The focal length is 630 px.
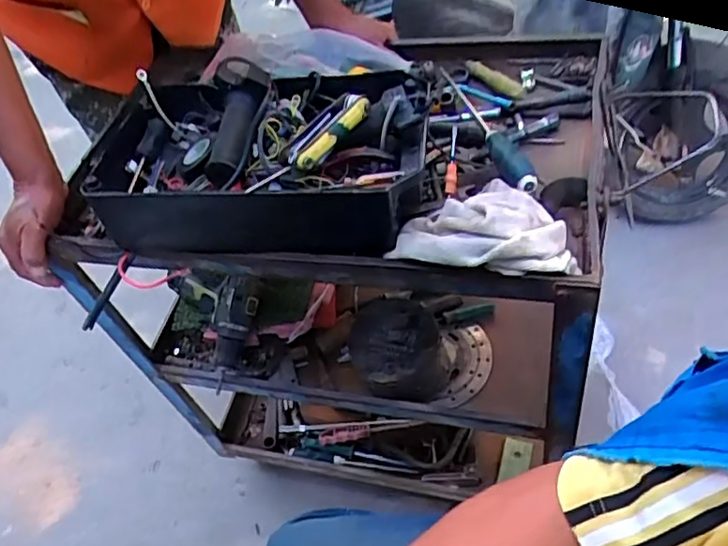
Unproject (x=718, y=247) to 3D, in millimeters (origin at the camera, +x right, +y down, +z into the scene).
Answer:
(803, -58, 1425)

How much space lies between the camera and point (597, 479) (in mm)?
347

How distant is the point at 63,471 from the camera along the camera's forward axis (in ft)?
3.98

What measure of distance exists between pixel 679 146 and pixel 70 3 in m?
1.21

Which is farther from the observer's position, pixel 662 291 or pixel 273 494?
pixel 662 291

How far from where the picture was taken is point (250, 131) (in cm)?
64.1

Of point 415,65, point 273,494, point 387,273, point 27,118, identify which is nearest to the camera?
point 387,273

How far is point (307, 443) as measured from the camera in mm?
1135

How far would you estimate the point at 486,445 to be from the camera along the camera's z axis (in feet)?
3.59

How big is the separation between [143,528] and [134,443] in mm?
164

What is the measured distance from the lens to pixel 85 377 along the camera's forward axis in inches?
51.89

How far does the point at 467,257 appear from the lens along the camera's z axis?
0.56 meters

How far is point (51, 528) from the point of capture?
1.18 metres

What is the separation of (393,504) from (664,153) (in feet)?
3.07

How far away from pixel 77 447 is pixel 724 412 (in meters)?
1.23

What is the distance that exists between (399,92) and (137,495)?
959mm

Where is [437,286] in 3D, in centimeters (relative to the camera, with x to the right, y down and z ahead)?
(7.1, 1.3, 60.9)

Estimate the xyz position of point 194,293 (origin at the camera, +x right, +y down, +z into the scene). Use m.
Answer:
(-0.252, 0.030, 0.937)

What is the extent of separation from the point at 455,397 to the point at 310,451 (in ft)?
1.22

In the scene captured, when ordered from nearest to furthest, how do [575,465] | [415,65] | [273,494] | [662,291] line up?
[575,465] < [415,65] < [273,494] < [662,291]

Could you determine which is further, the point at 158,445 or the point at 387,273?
the point at 158,445

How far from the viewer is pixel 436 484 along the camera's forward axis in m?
1.06

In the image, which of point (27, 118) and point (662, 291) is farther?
point (662, 291)
